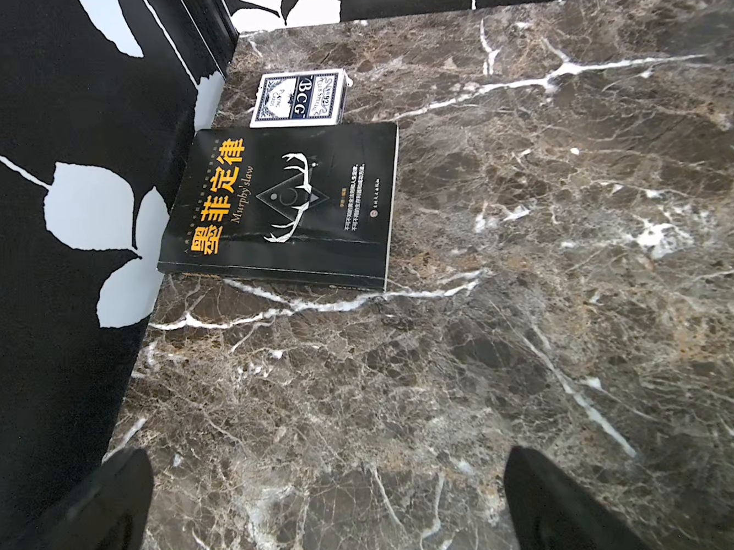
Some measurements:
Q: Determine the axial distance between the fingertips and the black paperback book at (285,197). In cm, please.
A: Still 25.9 cm.
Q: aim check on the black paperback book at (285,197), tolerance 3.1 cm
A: no
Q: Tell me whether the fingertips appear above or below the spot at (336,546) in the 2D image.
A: In the 2D image, the fingertips are above the spot at (336,546).
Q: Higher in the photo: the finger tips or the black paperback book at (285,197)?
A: The black paperback book at (285,197) is higher in the photo.
